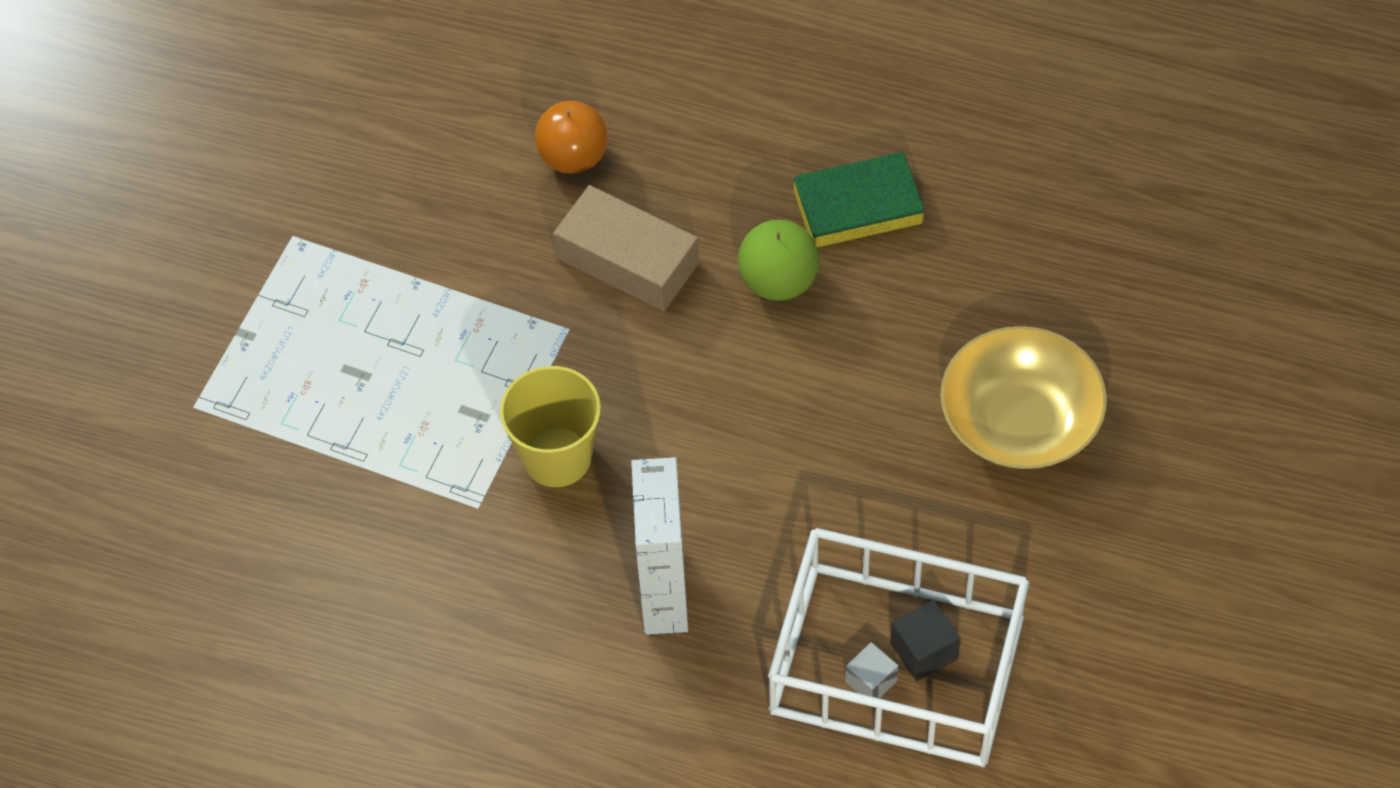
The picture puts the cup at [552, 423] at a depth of 2.6 m.
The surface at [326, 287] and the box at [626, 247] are 0.3 m apart.
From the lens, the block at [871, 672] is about 2.4 m away.
